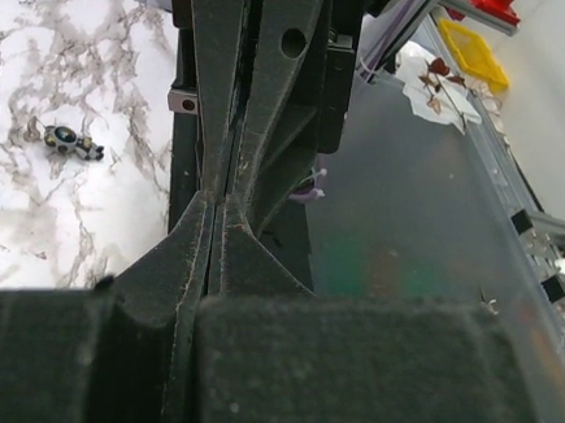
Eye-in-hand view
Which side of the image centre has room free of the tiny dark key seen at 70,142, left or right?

Right

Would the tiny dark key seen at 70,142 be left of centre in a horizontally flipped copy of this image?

No

